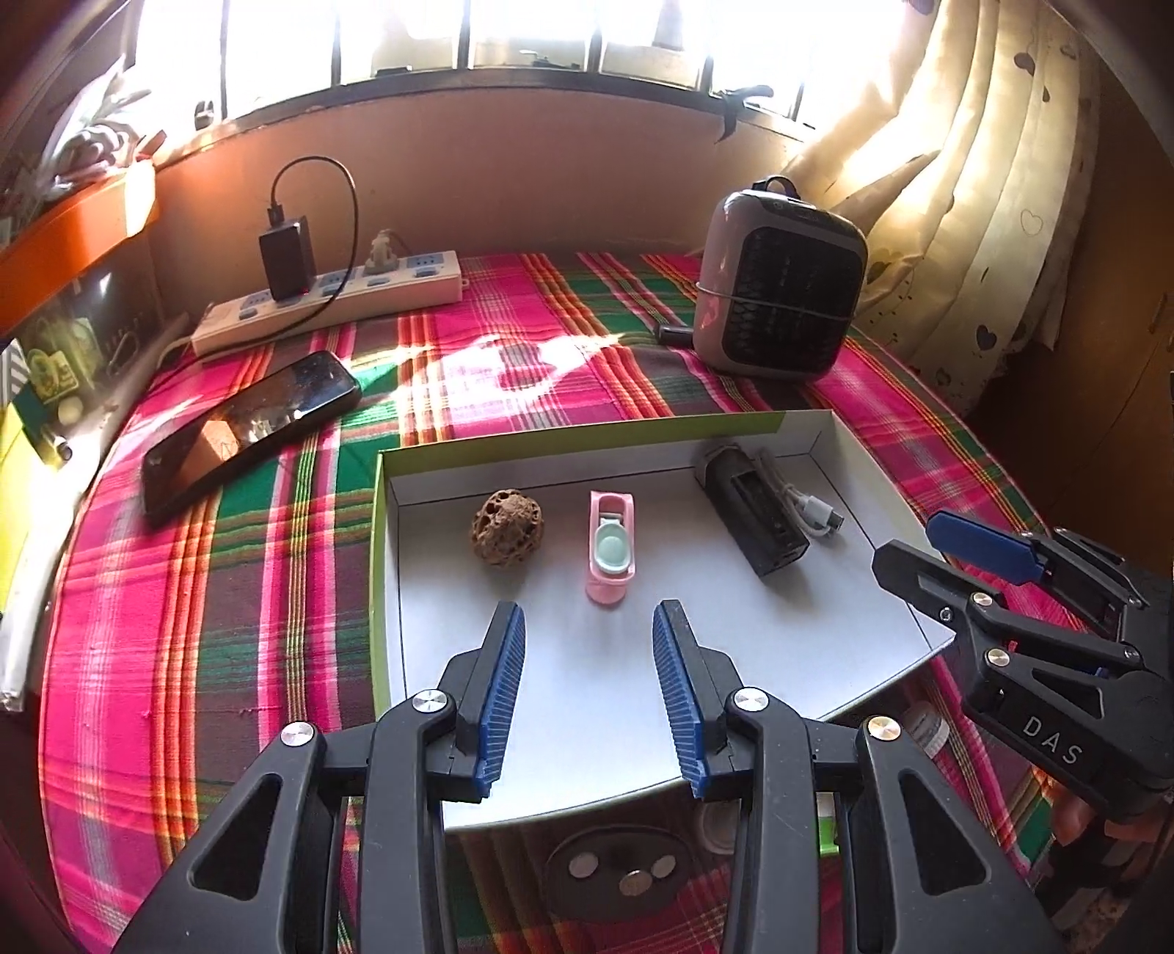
Q: Getting the walnut to the phone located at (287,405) means moving it which way on screen, right or left? Return JSON.
A: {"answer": "left"}
Q: I'm curious, is the walnut wider than 0.6 in? Return JSON.
A: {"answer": true}
